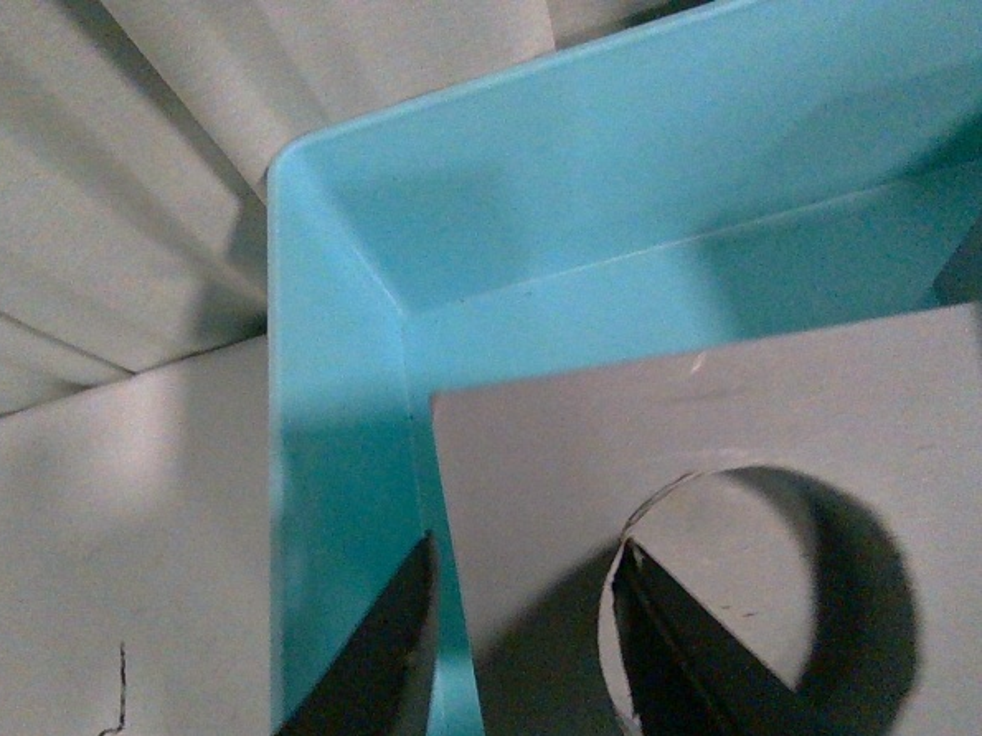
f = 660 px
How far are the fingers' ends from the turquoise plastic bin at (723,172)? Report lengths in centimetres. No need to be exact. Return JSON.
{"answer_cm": 19}
